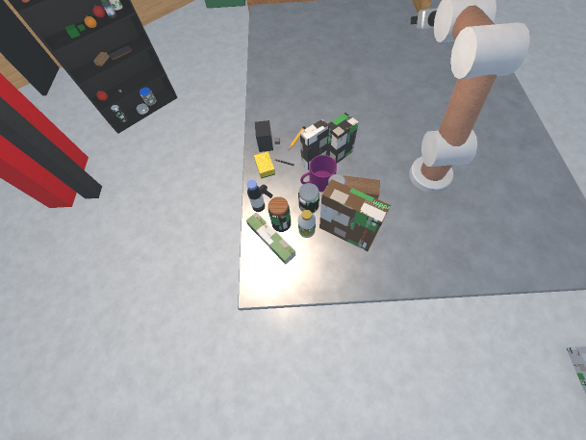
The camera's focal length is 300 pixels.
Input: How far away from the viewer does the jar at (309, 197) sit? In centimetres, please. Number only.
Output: 93.2
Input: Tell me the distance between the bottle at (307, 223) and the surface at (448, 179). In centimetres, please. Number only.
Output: 52.4
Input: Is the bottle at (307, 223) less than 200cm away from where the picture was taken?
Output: yes
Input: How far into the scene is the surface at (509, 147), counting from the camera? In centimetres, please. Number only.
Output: 109.7
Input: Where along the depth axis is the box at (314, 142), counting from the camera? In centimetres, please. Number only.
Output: 97.9
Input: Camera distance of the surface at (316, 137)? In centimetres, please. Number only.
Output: 96.5
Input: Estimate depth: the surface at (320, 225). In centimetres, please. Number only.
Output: 96.8
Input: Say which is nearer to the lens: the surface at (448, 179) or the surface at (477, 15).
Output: surface at (477, 15)
